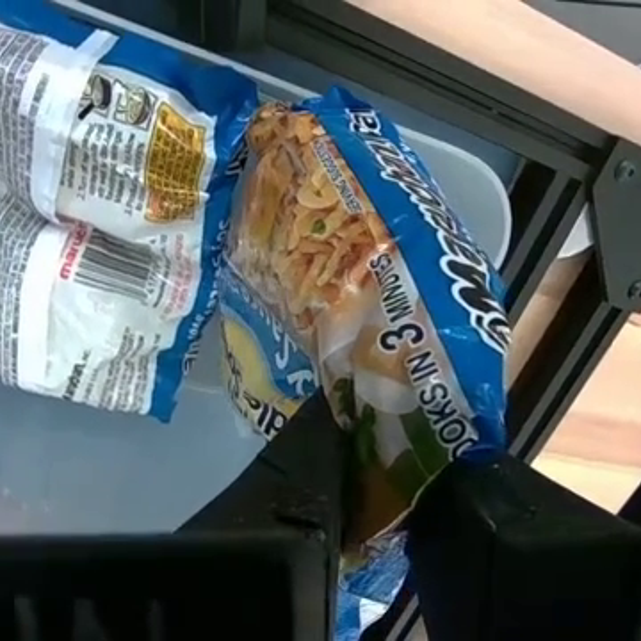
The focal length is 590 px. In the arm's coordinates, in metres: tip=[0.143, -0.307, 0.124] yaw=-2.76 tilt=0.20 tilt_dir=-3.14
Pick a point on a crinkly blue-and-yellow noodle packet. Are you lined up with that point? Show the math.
Crinkly blue-and-yellow noodle packet: at (364, 303)
Going straight down, the gripper lands at: (293, 227)
Error right in the image ≈ -0.004 m
Error up in the image ≈ 0.024 m (measured parallel to the ground, though from here the point appears below the landing spot)
Image right, in the arm's axes = (cos(yaw), sin(yaw)) = (cos(-2.76), sin(-2.76)) = (-0.928, -0.372)
Image up, in the arm's axes = (-sin(yaw), cos(yaw)) = (0.372, -0.928)
Move = error right × image right + error up × image up = -0.004 × (-0.928, -0.372) + 0.024 × (0.372, -0.928) = (0.013, -0.021) m
Target = tip + move = (0.143, -0.307) + (0.013, -0.021) = (0.156, -0.328) m
Distance to move = √(0.013² + (-0.021)²) = 0.025 m
Lined up (within 0.02 m)? 0.025 ≥ 0.02, so no
